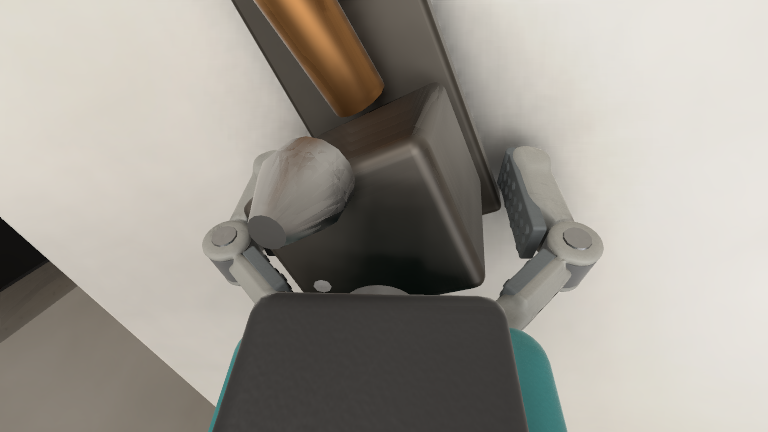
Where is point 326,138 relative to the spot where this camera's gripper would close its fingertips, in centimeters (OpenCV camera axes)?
(-2.1, -0.4, -2.4)

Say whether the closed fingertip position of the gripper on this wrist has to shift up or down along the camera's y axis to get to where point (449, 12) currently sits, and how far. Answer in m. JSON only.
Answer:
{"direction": "up", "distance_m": 0.044}

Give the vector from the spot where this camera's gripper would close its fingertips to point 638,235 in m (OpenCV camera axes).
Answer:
(0.092, 0.026, 0.009)

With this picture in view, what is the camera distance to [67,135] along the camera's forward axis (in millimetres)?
161

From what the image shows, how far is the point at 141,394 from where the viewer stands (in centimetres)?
123.8

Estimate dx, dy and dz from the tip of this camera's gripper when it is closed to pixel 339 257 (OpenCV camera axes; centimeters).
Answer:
(-1.5, 2.7, -4.6)

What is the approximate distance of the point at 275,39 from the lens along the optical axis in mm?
98

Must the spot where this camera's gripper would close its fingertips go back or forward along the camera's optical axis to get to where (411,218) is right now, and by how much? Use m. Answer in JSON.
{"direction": "back", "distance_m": 0.055}

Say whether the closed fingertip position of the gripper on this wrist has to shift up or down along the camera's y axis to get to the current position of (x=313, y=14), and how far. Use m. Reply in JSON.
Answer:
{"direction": "up", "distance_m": 0.025}

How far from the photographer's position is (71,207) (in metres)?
0.19

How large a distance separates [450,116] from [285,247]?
0.05m

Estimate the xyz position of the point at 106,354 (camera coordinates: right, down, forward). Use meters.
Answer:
(-0.971, 0.485, 1.180)

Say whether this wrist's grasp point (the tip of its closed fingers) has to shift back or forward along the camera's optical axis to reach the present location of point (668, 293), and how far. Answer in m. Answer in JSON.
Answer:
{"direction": "forward", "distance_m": 0.020}

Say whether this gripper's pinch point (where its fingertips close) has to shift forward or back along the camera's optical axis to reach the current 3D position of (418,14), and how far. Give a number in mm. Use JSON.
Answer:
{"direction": "back", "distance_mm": 32}

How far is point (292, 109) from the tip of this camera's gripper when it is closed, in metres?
0.05

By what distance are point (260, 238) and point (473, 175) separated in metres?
0.06

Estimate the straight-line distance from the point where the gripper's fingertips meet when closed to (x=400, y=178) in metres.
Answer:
0.06

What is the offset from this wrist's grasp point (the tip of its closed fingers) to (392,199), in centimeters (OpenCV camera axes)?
(-0.3, 1.5, -5.6)

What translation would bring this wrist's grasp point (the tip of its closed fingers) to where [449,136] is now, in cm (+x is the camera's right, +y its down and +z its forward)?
(1.0, 0.0, -4.1)

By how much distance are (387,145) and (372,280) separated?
0.102 feet
